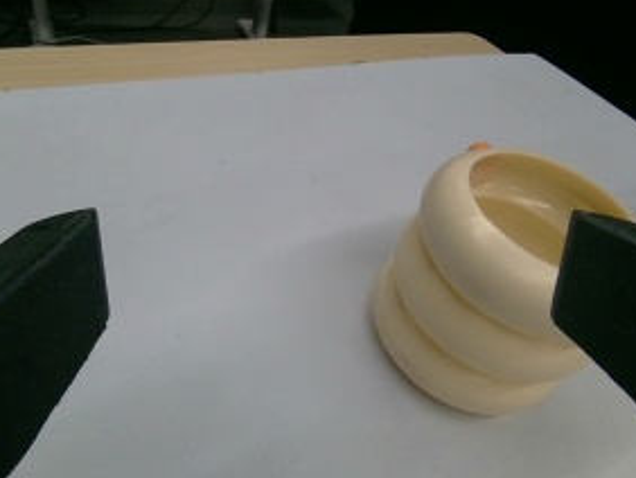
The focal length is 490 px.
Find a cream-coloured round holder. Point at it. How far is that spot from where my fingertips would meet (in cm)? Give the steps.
Where the fingertips would meet: at (342, 253), depth ≈ 11.2 cm
Cream-coloured round holder: at (479, 346), depth ≈ 20.4 cm
Forward = object depth - fingertip depth = 20.4 - 11.2 = 9.2 cm
Right of the fingertips ≈ 6.6 cm
Down from the fingertips ≈ 4.4 cm
Total distance = sqrt(forward^2 + right^2 + down^2) = sqrt(9.2^2 + 6.6^2 + 4.4^2) = 12.1 cm
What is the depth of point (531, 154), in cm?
23.7
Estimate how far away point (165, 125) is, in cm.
35.5
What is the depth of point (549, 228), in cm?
25.4
